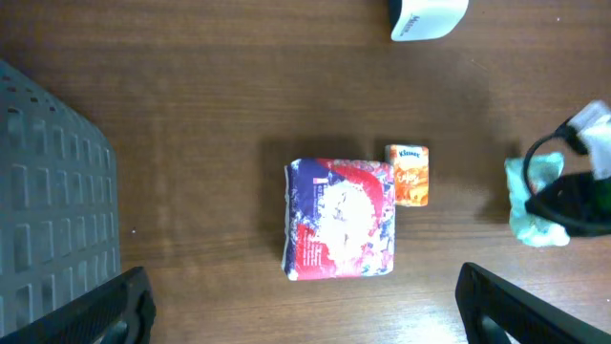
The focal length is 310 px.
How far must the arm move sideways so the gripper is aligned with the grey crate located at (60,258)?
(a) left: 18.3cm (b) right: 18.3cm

a

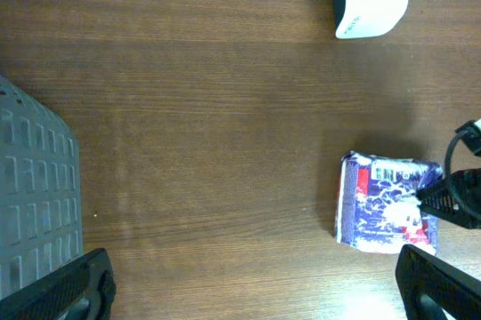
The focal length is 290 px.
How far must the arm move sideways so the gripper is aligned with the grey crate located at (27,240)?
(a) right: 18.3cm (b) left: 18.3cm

b

